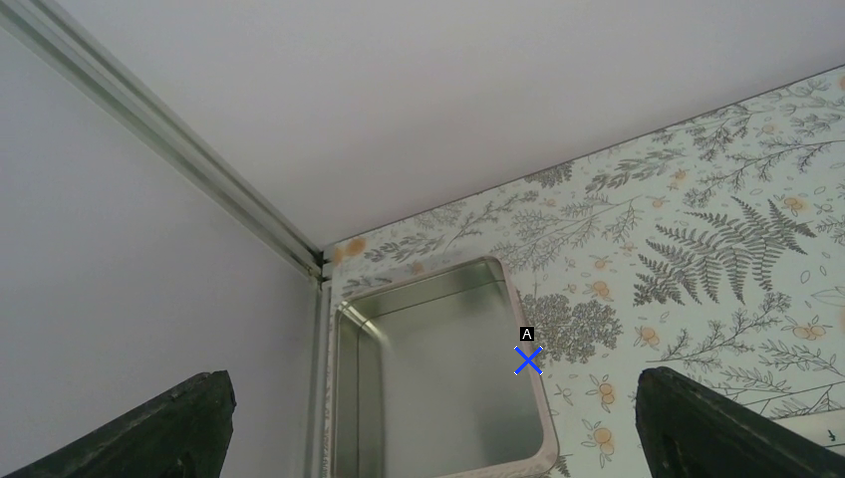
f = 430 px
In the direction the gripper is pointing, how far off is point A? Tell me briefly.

Point A: 20 centimetres.

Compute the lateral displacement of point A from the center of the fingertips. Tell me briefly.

Maybe 8 centimetres right.

